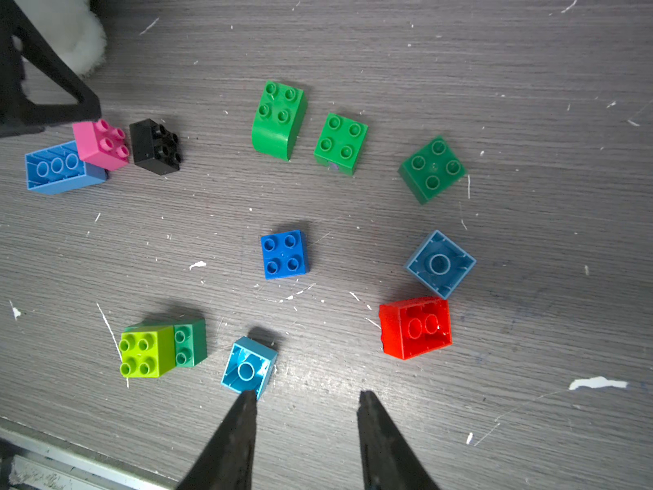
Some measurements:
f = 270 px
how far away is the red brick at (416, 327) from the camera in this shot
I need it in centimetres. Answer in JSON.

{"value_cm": 18.5}

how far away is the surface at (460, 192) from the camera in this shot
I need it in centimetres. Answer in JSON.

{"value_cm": 20.7}

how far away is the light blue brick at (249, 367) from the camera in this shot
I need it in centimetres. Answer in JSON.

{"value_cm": 20.9}

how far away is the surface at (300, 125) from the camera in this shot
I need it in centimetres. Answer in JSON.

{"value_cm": 22.1}

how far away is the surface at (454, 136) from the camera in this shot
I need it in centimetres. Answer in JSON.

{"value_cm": 20.9}

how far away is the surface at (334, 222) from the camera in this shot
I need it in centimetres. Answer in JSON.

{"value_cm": 21.9}

